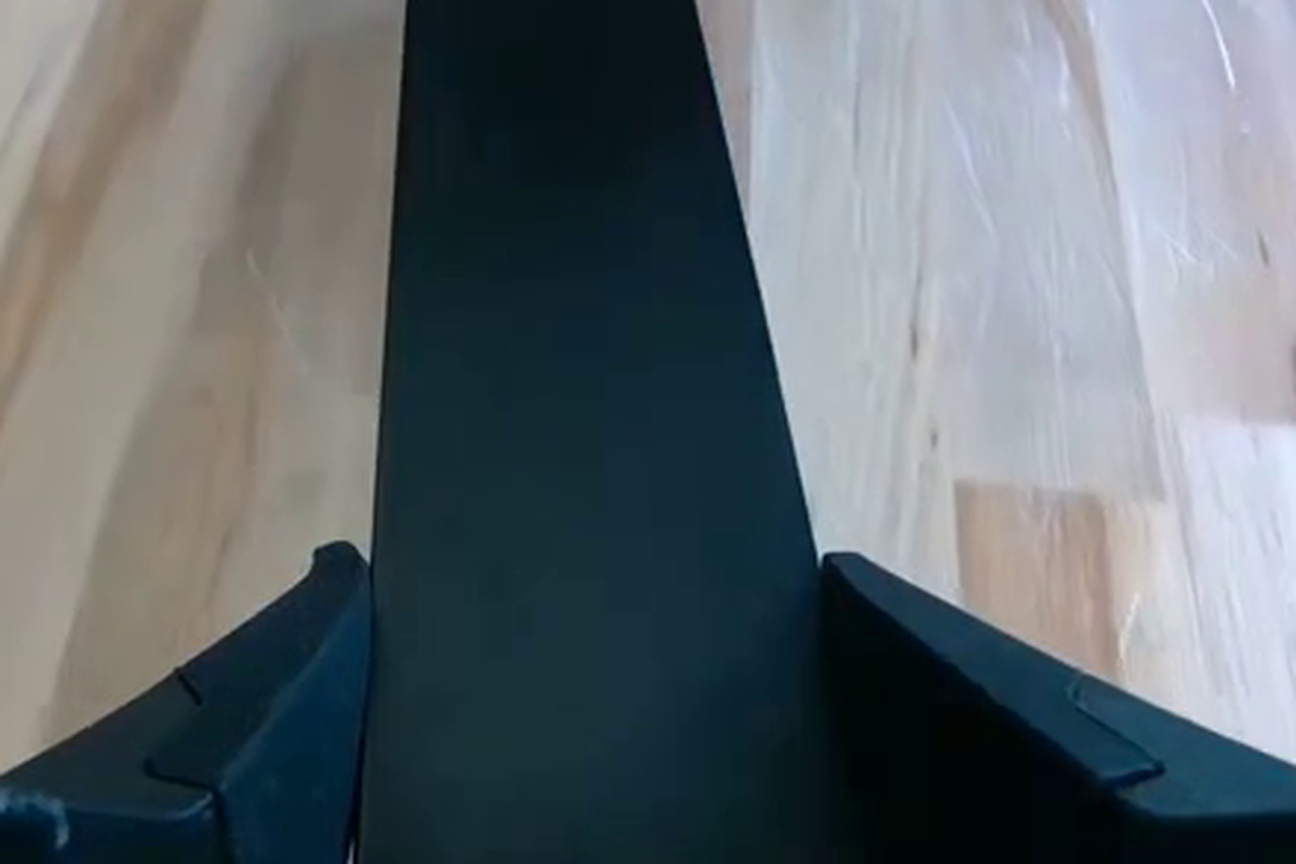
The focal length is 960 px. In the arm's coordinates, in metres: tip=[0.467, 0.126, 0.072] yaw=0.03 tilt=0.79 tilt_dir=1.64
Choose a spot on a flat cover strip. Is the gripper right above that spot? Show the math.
Flat cover strip: at (571, 348)
Spot straight below the gripper: (605, 598)
Gap right in the image ≈ -0.003 m
Gap up in the image ≈ 0.026 m
Image right, in the arm's axes = (cos(yaw), sin(yaw)) = (cos(0.03), sin(0.03)) = (1.000, 0.030)
Image up, in the arm's axes = (-sin(yaw), cos(yaw)) = (-0.030, 1.000)
Move = gap right · image right + gap up · image up = -0.003 · (1.000, 0.030) + 0.026 · (-0.030, 1.000) = (-0.004, 0.026) m
Target = tip + move = (0.467, 0.126) + (-0.004, 0.026) = (0.463, 0.152) m
Length of the move = √((-0.004)² + 0.026²) = 0.026 m
Lined up (within 0.02 m)? 0.026 ≥ 0.02, so no
